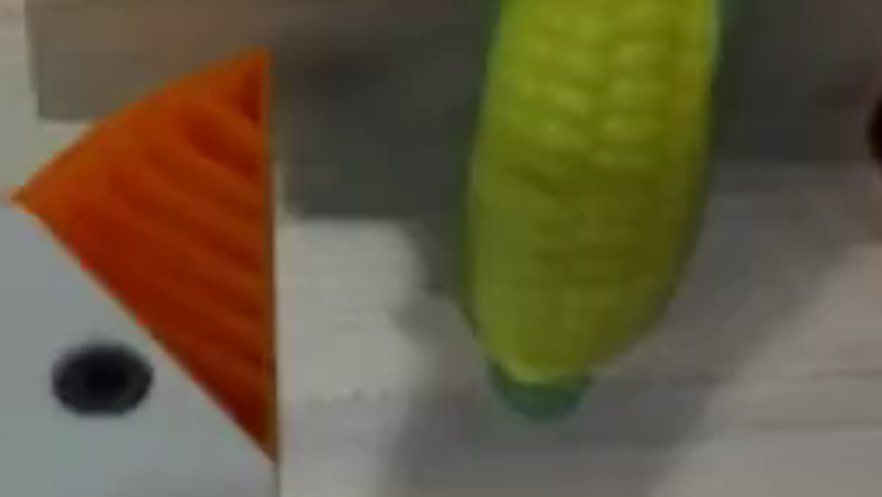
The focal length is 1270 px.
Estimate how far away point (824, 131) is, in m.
0.20
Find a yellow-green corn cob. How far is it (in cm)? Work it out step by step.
Location: (593, 152)
Endpoints: (484, 102), (709, 140)
Apparent span = sqrt((709 - 484)^2 + (140 - 102)^2) = 228 px
Actual span ≈ 3.0 cm
Depth = focal length * actual span / apparent span = 1270 * 3.0 / 228 = 16.7 cm
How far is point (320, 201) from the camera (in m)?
0.21
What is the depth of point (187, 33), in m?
0.20
